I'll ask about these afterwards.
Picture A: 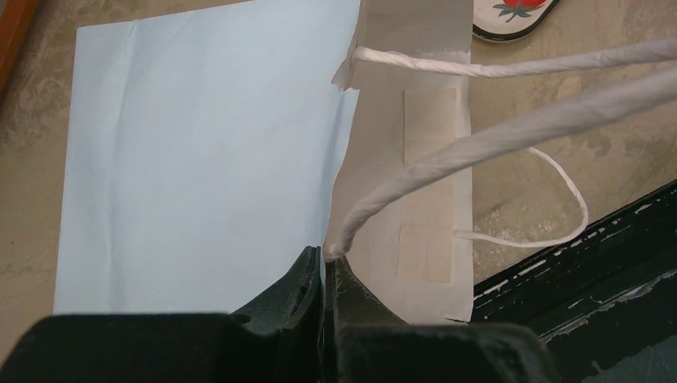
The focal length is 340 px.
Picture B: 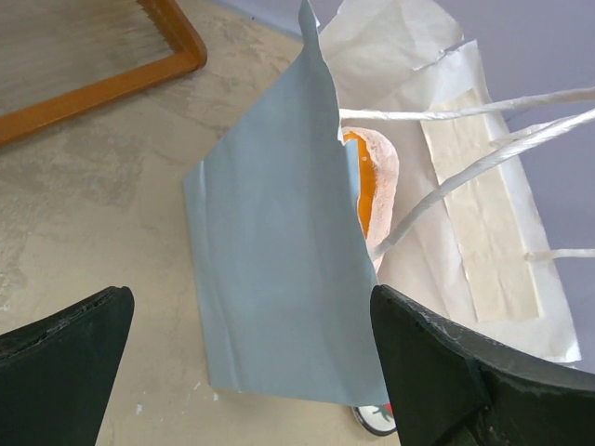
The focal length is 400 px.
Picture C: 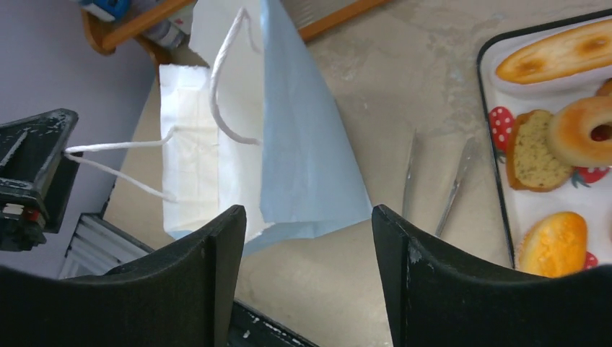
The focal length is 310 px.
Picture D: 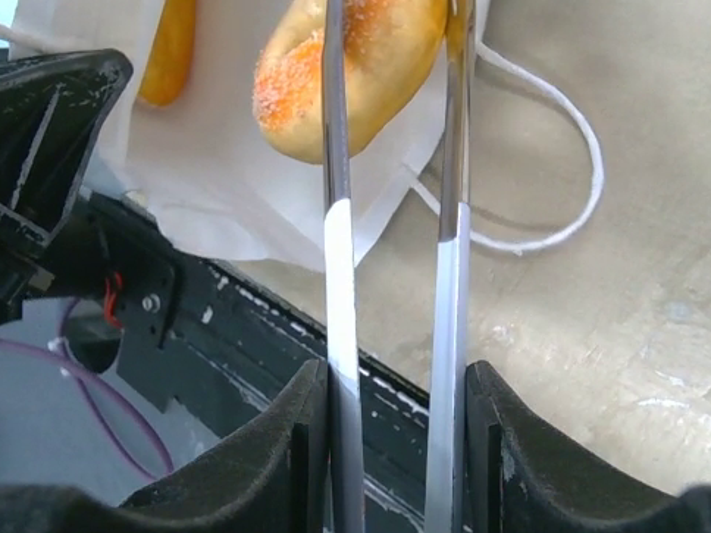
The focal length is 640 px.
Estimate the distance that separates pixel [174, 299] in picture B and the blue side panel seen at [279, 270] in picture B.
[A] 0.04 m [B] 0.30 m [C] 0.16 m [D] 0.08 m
C

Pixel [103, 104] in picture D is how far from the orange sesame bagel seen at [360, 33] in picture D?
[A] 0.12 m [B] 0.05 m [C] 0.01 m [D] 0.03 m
A

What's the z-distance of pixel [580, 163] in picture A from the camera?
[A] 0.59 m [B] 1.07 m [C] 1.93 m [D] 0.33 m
D

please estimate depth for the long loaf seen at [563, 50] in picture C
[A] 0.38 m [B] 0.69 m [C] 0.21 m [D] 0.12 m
A

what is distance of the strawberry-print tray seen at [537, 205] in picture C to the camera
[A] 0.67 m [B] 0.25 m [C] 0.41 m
C

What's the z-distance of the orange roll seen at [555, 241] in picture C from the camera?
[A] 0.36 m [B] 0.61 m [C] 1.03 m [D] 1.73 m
A

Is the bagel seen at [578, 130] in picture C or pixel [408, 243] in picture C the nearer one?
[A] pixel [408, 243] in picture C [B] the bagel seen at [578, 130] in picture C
A

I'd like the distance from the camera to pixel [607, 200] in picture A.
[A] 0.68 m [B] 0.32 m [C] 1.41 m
B

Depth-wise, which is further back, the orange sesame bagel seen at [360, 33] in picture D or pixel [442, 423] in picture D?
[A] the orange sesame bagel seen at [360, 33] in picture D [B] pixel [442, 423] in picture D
A

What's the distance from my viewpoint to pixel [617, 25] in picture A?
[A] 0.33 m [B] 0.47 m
A

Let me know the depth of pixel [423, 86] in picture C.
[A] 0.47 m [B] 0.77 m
A

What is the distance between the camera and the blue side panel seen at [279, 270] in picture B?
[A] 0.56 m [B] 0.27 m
B

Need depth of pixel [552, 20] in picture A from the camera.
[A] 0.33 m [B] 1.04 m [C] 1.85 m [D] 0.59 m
A

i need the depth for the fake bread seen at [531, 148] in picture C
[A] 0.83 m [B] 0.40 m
B

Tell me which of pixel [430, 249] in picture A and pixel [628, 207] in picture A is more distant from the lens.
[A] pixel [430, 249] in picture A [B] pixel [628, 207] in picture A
B

